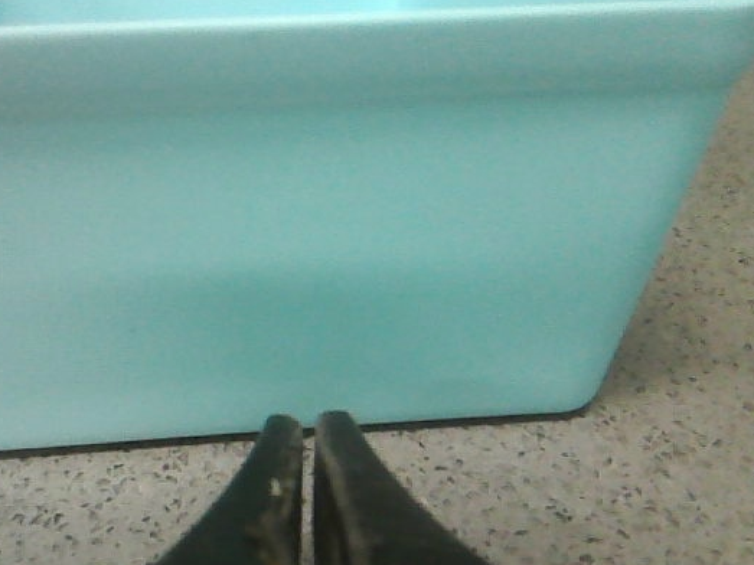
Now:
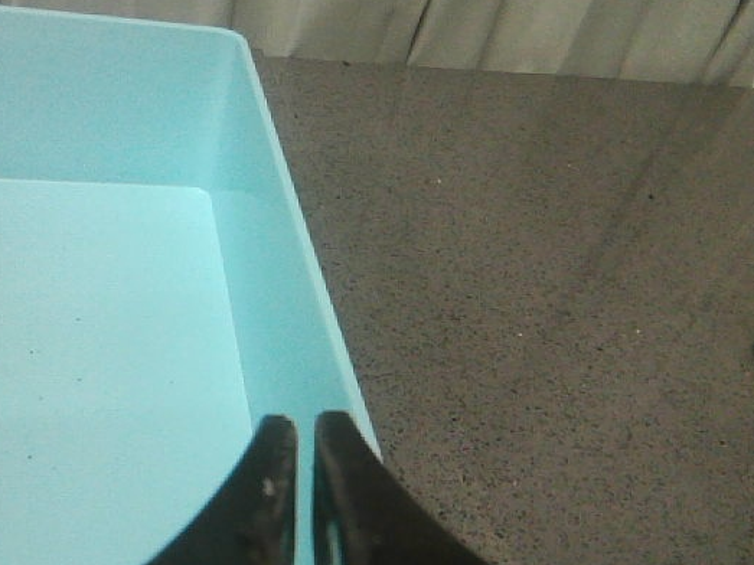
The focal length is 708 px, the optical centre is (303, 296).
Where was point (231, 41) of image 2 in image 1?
out of view
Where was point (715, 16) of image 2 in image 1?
out of view
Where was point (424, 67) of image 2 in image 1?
out of view
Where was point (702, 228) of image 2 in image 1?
out of view
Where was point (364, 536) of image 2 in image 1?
on the gripper
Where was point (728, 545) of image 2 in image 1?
out of view
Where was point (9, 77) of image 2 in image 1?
out of view
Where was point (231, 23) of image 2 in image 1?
out of view
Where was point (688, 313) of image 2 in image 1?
out of view
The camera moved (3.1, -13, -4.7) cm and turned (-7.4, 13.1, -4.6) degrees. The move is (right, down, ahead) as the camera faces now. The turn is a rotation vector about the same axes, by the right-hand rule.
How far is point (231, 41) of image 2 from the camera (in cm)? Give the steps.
In image 1: out of view, so can't triangulate
Estimated depth: about 37.9 cm
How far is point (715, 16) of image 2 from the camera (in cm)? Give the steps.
In image 1: out of view, so can't triangulate
Estimated depth: about 71.4 cm
